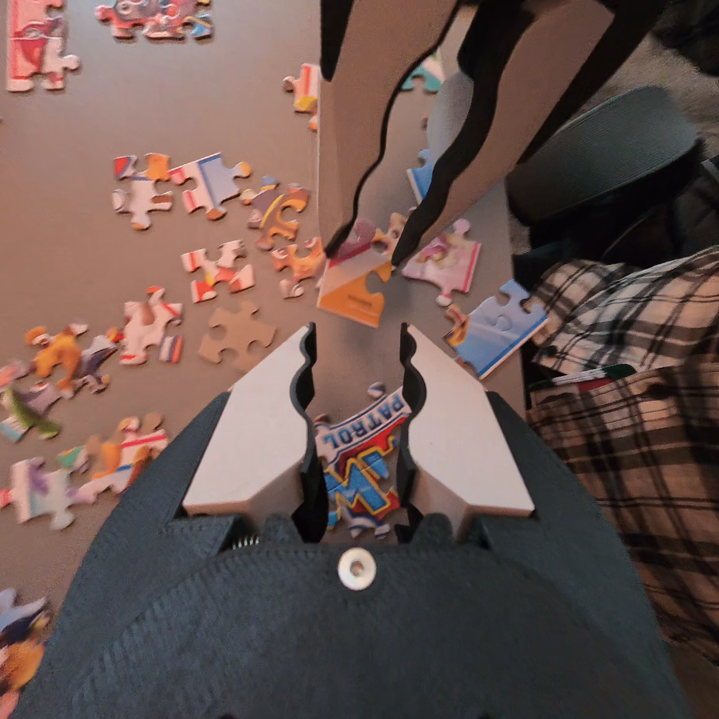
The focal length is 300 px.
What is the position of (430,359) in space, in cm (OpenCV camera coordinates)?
(2.5, 0.0, 10.8)

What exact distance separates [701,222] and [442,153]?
570 millimetres

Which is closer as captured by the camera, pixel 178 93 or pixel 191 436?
pixel 191 436

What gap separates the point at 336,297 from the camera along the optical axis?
0.15m

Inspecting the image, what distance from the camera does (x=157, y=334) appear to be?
7.39 inches

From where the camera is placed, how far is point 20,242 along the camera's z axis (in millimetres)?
189

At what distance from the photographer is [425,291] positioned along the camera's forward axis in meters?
0.21

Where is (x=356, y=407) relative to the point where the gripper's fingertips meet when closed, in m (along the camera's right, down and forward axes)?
(-0.002, 0.046, 0.042)

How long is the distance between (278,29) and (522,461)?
31.8 cm

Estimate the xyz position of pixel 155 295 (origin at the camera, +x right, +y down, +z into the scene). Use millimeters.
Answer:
(-129, -40, 191)

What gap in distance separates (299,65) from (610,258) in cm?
46.4

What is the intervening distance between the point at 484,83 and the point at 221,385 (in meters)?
0.19

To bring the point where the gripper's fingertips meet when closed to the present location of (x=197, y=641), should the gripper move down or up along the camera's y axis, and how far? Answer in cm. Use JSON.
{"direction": "down", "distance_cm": 5.5}

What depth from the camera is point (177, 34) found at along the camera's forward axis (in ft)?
0.69

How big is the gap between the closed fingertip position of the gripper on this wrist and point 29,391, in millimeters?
201

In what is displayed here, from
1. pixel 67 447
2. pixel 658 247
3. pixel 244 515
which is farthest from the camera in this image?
pixel 658 247

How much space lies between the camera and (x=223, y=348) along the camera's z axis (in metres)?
0.19

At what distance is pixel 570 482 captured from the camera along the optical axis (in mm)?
67

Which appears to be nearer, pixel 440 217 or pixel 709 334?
pixel 440 217

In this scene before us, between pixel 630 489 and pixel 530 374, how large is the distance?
12.7 centimetres

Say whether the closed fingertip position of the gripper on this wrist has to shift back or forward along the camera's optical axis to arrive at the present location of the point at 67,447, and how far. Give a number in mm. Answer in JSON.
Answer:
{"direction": "forward", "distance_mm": 26}

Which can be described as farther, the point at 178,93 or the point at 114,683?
the point at 178,93

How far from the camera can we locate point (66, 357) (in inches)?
7.17

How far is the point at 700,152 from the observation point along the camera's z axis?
0.36 metres

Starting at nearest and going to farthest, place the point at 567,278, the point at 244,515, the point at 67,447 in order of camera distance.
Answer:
the point at 244,515, the point at 67,447, the point at 567,278

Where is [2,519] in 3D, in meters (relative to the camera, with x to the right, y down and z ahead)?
(-0.201, 0.090, 0.170)

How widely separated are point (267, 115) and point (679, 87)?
175.9 cm
